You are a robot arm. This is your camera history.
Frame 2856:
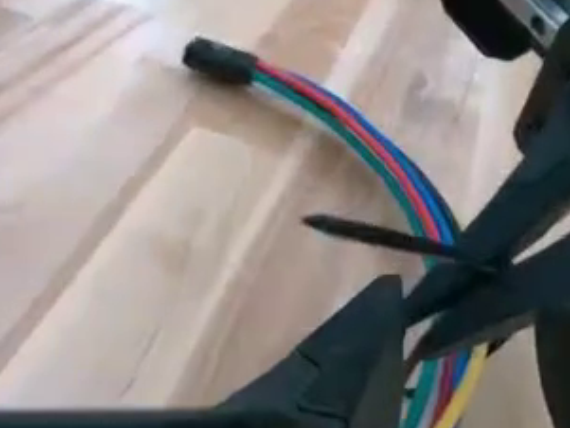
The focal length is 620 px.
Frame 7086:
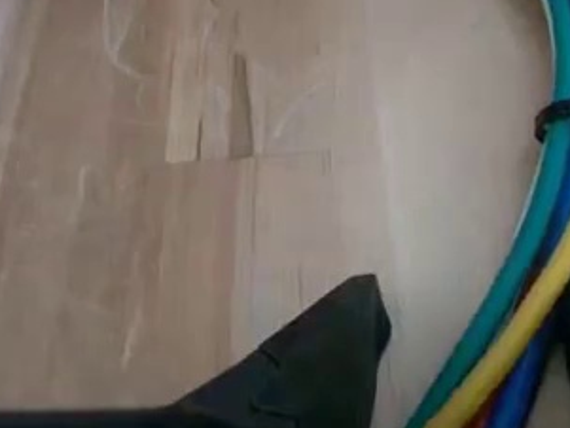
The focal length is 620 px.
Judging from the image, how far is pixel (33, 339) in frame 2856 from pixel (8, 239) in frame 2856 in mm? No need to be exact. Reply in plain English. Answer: I get 43 millimetres.
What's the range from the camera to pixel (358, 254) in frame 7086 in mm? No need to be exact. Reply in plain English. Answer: 116 millimetres from the camera.
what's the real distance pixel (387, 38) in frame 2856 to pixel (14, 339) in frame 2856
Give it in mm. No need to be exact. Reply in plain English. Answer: The distance is about 268 millimetres.
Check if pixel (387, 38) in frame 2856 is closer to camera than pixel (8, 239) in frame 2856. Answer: no
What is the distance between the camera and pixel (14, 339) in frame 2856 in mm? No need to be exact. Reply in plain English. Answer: That's 208 millimetres.
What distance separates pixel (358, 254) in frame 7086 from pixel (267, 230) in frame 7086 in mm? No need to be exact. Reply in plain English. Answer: Straight line: 18 millimetres.
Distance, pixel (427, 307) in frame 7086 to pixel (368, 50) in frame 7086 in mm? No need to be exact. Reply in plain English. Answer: Just about 60 millimetres.
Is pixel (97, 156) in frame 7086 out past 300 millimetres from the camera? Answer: no
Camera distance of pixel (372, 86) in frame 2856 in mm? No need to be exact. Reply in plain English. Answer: The depth is 341 millimetres.
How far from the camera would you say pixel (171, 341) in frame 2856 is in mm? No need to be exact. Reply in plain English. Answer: Looks like 216 millimetres.
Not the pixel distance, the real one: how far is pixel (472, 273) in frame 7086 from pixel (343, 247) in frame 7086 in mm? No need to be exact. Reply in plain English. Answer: That's roughly 25 millimetres.
